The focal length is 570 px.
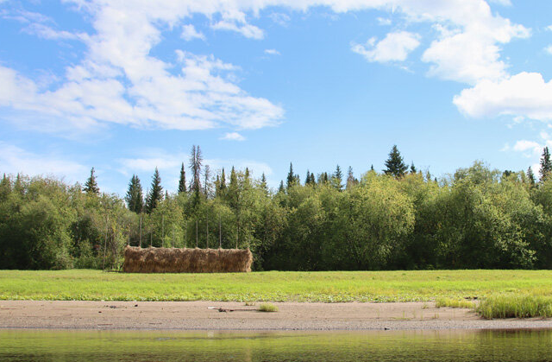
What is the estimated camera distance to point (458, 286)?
3576 centimetres

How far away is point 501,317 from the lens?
2591cm

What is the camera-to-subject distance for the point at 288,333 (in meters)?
23.5

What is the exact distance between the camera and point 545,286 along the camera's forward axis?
114 feet

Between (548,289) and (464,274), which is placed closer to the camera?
(548,289)

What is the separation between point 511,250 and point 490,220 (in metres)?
4.57

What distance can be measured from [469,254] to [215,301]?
46.2 metres

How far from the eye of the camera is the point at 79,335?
76.8 feet

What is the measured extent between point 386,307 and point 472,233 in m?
44.8

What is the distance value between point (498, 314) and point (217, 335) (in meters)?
13.3

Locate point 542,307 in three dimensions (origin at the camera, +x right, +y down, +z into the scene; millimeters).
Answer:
(12945, 6144, 26224)

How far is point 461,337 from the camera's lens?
68.3ft

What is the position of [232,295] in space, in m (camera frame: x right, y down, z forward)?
(-2.61, 7.01, 35.02)

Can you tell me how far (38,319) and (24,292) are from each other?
32.0ft

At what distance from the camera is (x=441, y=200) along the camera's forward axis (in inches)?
2914

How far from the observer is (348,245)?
75838 millimetres

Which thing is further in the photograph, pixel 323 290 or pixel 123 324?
pixel 323 290

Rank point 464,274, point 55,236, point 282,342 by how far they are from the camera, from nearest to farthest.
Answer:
point 282,342, point 464,274, point 55,236

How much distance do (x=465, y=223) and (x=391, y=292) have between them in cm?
3956

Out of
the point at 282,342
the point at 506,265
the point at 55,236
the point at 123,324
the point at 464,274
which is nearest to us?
the point at 282,342

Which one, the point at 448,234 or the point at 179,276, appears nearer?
the point at 179,276

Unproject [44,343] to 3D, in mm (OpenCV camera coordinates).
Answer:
(-8247, 5843, 21170)

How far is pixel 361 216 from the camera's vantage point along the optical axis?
7548cm
